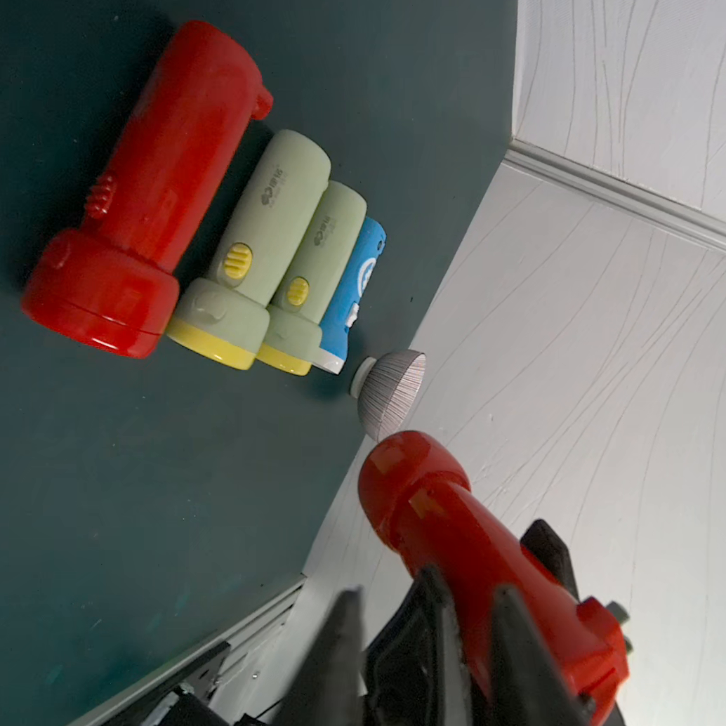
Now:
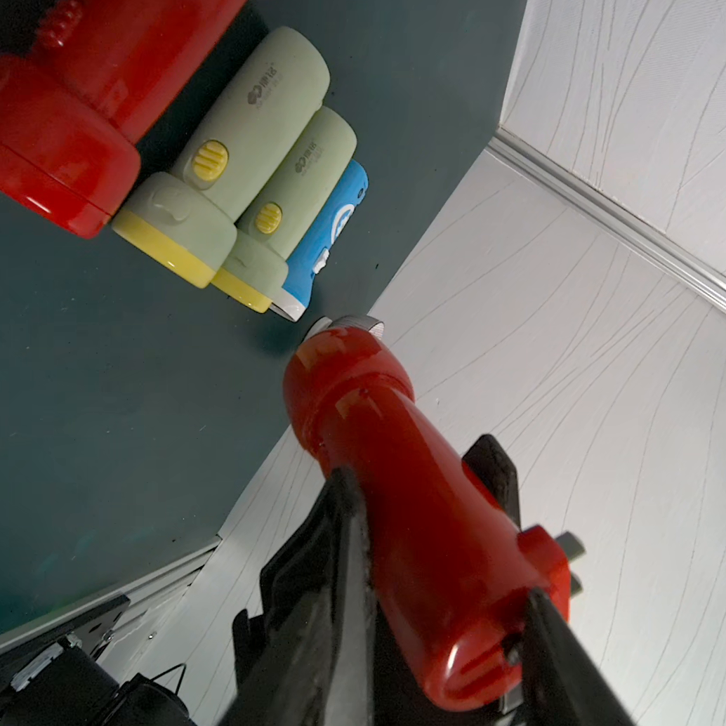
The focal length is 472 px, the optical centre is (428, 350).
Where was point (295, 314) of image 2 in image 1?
[336, 368]
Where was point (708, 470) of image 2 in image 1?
out of view
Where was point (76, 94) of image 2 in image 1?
[121, 249]
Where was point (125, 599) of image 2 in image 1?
[226, 644]
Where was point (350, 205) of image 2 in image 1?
[372, 258]
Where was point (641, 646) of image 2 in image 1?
out of view
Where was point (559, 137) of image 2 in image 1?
[573, 137]
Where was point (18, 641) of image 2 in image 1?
[140, 693]
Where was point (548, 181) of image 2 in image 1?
[570, 181]
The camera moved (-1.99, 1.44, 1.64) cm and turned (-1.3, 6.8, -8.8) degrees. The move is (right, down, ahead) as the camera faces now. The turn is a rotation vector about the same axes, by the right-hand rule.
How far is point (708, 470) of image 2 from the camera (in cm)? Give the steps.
In image 1: out of view, so can't triangulate
Depth by eye ≈ 71.9 cm
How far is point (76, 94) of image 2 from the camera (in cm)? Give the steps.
In image 1: (121, 249)
Lens distortion: small, but non-square pixels can throw off triangulation
Depth by eye ≈ 14.0 cm
